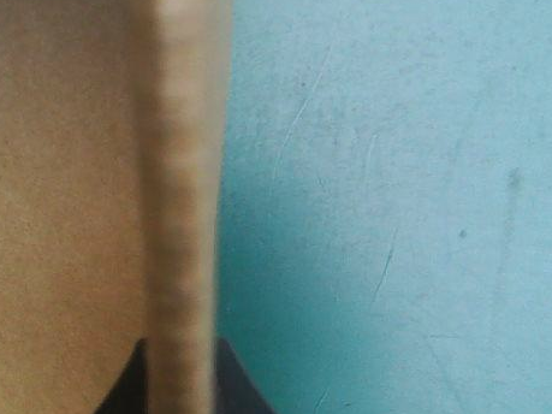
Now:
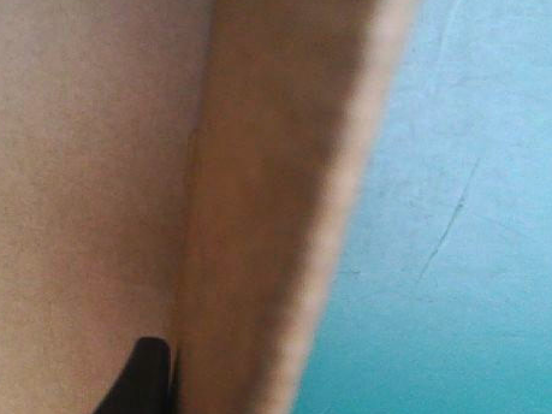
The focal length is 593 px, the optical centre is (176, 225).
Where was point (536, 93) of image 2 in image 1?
[420, 190]
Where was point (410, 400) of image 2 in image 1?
[376, 385]
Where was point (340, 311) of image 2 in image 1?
[324, 323]
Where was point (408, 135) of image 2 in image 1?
[351, 215]
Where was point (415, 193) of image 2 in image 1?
[360, 248]
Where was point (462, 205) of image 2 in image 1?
[389, 254]
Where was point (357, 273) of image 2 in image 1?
[332, 298]
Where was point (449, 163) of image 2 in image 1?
[377, 230]
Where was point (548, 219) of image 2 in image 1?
[442, 261]
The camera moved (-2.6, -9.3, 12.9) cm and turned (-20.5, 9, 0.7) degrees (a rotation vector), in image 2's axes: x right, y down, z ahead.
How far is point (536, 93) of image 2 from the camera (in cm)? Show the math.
In image 1: (420, 190)
Lens distortion: small
Corrected for the turn = (420, 190) rotated by (20.5, -9, -0.7) degrees = (331, -32)
Disparity in x = 331 - 536 = -205 px
Pixels from centre = 331 - 176 = 155 px
Depth = (focal length · move right - pixels from centre · move ahead) / disparity = (593 · (-2.6) - 155 · 12.9) / (-205) = (-1541.8 - 1999.5) / (-205) = -3541.3 / (-205) = 17.3 cm
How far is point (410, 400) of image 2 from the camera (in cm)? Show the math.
In image 1: (376, 385)
Lens distortion: small
Corrected for the turn = (376, 385) rotated by (20.5, -9, -0.7) degrees = (272, 165)
Disparity in y = 165 - 400 = -235 px
Pixels from centre = 165 - 225 = -60 px
Depth = (focal length · move down - pixels from centre · move ahead) / disparity = (593 · (-9.3) - (-60) · 12.9) / (-235) = (-5514.9 - (-774)) / (-235) = -4740.9 / (-235) = 20.2 cm
